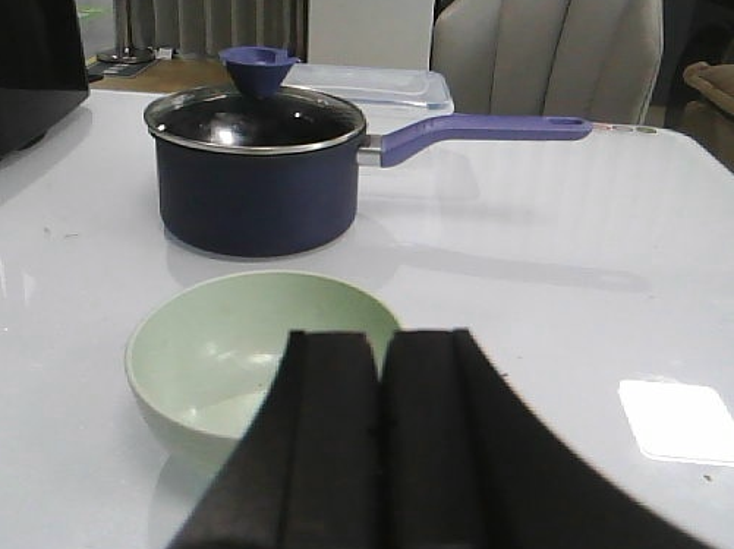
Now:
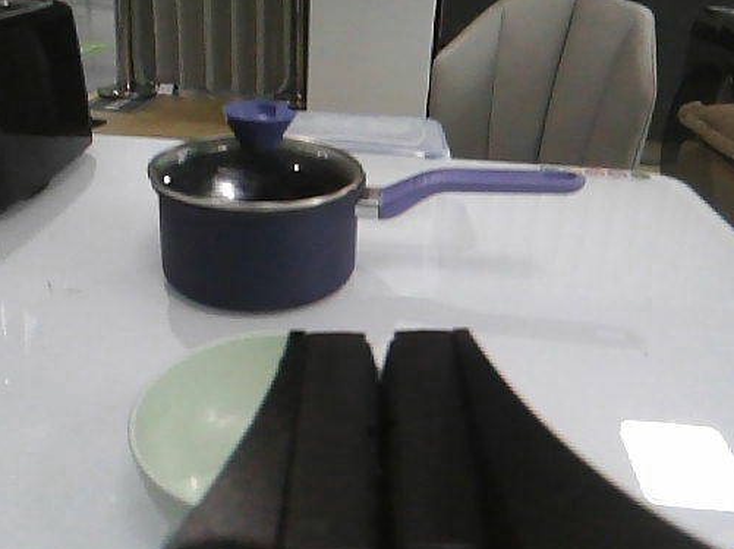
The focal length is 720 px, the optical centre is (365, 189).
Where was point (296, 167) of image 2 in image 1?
[297, 114]
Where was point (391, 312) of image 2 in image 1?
[394, 259]
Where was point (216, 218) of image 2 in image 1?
[214, 161]
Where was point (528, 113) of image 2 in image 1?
[531, 73]
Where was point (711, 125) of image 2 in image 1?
[716, 85]
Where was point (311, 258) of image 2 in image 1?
[311, 203]
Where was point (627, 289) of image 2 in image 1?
[632, 237]
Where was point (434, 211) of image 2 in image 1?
[436, 162]
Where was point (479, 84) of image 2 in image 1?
[482, 44]
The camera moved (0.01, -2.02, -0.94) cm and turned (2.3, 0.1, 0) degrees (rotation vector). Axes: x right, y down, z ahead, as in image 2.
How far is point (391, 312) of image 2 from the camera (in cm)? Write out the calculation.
Match in image 1: (394, 259)
Lens distortion: small
Without the rotation = (394, 259) rotated by (-2.3, -0.1, 0) degrees = (393, 288)
Shift in y = 288 - 312 = -24 px
Pixels from centre = 288 - 189 = 99 px
Depth = (focal length * move down - pixels from centre * move ahead) / shift = (720 * (-2.02) - 99 * (-0.94)) / (-24) = (-1454.4 - (-93.06)) / (-24) = -1361.34 / (-24) = 56.7 cm
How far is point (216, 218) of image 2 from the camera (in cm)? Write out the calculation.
Match in image 1: (214, 161)
Lens distortion: small
Without the rotation = (214, 161) rotated by (-2.3, -0.1, 0) degrees = (213, 190)
Shift in y = 190 - 218 = -28 px
Pixels from centre = 190 - 189 = 1 px
Depth = (focal length * move down - pixels from centre * move ahead) / shift = (720 * (-2.02) - 1 * (-0.94)) / (-28) = (-1454.4 - (-0.94)) / (-28) = -1453.46 / (-28) = 51.9 cm
